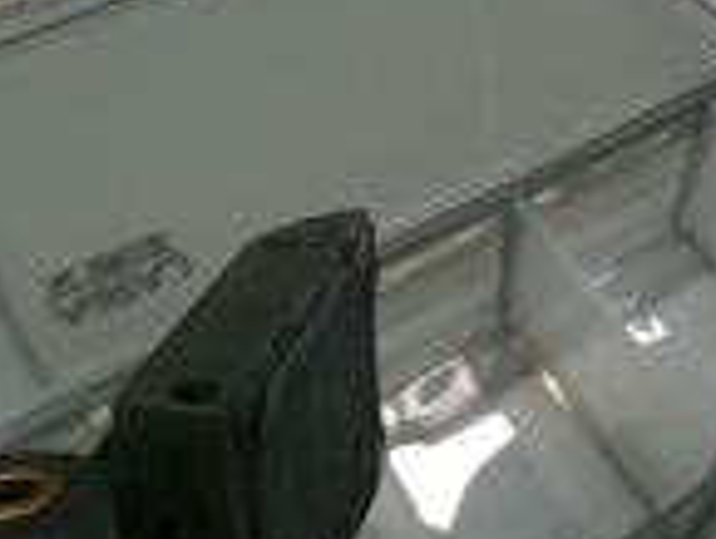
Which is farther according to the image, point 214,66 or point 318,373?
point 214,66

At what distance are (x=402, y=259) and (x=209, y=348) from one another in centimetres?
11.7

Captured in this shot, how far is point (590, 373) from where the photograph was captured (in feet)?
0.660

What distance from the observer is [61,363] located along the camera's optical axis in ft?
0.688

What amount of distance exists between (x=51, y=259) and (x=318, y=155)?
0.057m

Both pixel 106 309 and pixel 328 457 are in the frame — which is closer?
pixel 328 457

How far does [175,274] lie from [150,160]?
3.5cm

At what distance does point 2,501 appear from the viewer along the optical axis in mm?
79

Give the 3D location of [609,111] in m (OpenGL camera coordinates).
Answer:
(0.058, 0.037, -0.244)

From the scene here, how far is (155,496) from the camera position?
0.078 meters

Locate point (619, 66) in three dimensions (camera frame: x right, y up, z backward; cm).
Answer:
(6.3, 4.9, -25.2)

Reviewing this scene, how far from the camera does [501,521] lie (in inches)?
8.05

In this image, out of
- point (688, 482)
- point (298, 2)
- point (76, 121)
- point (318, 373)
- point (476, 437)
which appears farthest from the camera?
point (298, 2)

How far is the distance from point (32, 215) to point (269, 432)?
0.170 metres

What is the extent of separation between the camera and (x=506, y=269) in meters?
0.211

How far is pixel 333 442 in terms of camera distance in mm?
93

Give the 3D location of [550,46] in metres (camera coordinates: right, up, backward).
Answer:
(0.047, 0.054, -0.258)

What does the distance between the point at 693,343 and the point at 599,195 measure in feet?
0.136

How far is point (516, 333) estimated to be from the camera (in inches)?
8.93

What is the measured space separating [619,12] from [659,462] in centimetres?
12.3

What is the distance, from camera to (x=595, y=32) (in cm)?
26.0

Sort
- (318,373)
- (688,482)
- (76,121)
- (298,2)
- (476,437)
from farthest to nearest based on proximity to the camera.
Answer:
1. (298,2)
2. (76,121)
3. (476,437)
4. (688,482)
5. (318,373)

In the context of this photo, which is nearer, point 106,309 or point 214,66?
point 106,309
